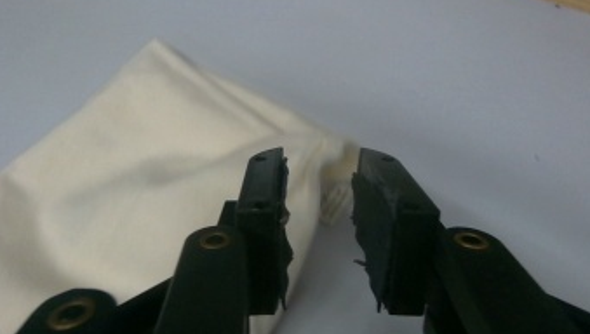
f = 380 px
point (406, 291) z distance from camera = 8 centimetres
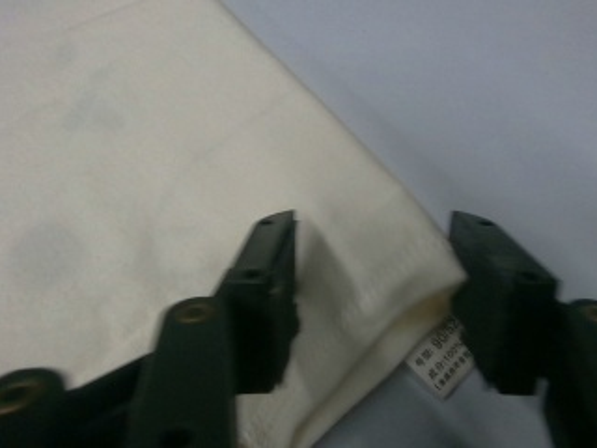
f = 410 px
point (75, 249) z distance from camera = 12 centimetres
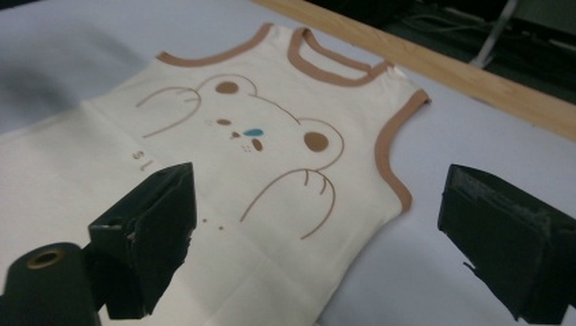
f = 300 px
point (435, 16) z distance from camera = 184 centimetres
